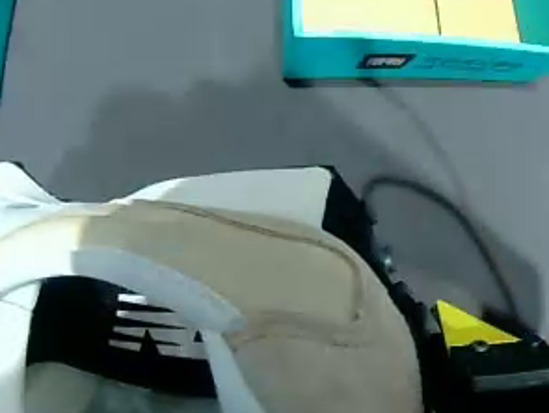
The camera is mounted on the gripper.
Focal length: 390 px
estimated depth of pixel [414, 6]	46 cm
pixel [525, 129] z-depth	48 cm
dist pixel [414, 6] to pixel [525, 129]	25 cm
